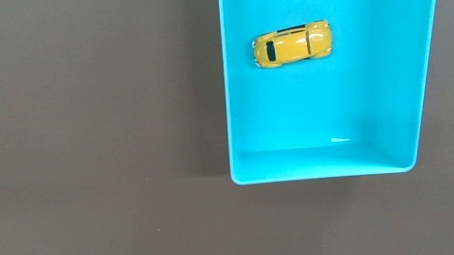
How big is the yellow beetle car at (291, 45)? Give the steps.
Physical size: about 10.6 cm
Endpoints: (253, 55), (331, 36)
Size in the image = sqrt((331 - 253)^2 + (55 - 36)^2) = 80 px
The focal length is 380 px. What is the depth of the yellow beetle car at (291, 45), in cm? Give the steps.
Depth = focal length * physical size / size in the image = 380 * 10.6 / 80 = 50.4 cm
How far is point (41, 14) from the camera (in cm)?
52.1
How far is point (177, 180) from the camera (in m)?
0.61
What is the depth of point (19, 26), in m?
0.53
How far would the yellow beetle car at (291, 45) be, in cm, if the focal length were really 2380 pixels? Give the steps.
Depth = focal length * physical size / size in the image = 2380 * 10.6 / 80 = 315.4 cm
